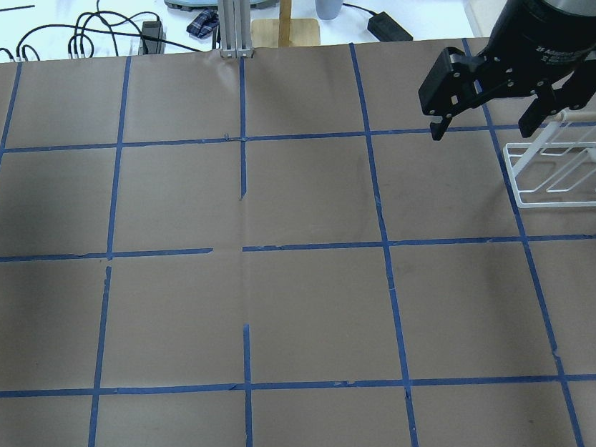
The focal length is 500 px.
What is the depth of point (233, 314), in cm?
83.4
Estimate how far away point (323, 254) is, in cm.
86.9
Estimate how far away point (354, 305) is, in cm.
82.9
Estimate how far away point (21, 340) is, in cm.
83.5
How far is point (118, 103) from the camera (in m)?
1.039
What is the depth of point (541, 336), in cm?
79.5
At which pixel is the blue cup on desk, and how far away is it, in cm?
(327, 9), 118.1 cm
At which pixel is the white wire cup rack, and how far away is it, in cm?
(587, 163), 90.4 cm
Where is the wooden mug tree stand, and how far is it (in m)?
(285, 31), 1.137 m
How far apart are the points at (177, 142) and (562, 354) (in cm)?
75.9
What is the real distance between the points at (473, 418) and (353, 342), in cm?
20.4
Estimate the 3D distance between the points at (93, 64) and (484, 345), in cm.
94.8
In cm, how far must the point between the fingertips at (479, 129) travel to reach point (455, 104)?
7.4
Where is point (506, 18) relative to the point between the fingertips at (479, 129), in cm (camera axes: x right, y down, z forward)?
-4.3, -5.3, -13.0
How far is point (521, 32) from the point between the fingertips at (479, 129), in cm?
15.0
